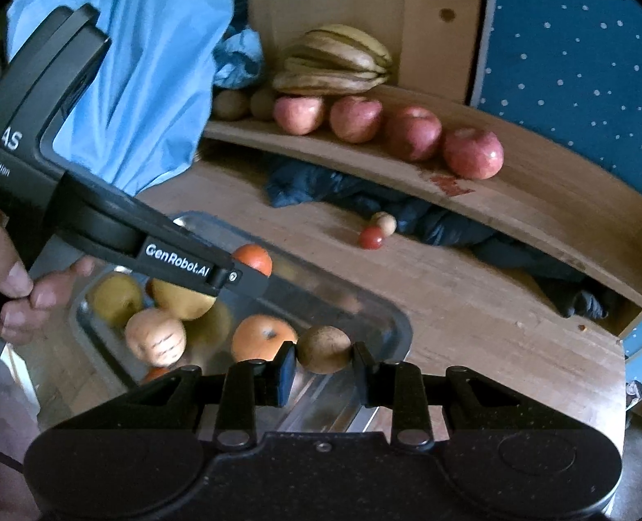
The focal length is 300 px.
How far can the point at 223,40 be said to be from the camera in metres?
0.366

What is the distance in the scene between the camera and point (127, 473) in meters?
0.037

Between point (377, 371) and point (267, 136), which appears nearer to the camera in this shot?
point (377, 371)

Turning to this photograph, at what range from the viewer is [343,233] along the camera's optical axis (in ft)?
1.127

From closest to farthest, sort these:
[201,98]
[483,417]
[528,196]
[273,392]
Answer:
[483,417] → [273,392] → [528,196] → [201,98]

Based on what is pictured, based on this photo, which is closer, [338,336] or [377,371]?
[377,371]

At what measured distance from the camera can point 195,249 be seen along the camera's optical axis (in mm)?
115

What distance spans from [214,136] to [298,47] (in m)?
0.179

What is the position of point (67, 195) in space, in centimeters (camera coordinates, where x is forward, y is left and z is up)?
(7.5, 8.5, 2.3)

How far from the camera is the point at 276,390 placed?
9.9cm

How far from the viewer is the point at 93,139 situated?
11.73 inches

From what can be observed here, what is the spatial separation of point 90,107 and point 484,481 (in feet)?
1.534

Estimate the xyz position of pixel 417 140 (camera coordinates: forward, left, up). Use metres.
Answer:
(0.296, -0.101, 0.129)

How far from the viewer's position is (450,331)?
25.1 centimetres

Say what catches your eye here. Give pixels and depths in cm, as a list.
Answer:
- kiwi [323,348]: 13.5 cm

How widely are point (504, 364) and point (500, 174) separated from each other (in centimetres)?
22.4

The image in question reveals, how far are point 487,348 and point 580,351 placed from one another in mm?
122

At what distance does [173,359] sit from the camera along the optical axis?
0.210 metres
